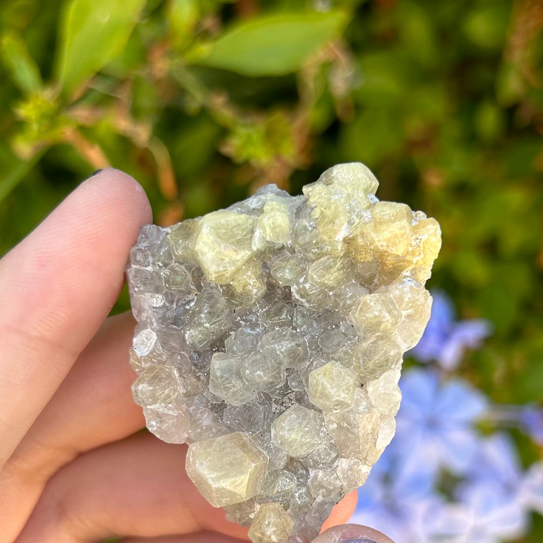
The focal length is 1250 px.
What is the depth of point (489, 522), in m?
0.274
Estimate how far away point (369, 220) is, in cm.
20.7
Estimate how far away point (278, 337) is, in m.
0.210
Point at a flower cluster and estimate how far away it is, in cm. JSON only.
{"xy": [458, 461], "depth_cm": 26.2}
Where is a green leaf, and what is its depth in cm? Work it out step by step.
Location: (274, 43)
Edge pixels: (200, 61), (345, 22)
Apparent size = sqrt((345 - 200)**2 + (61 - 22)**2) = 150 px
Real size ~ 3.0 cm
Distance = focal length * real size / apparent size = 1250 * 3.0 / 150 = 25.0 cm
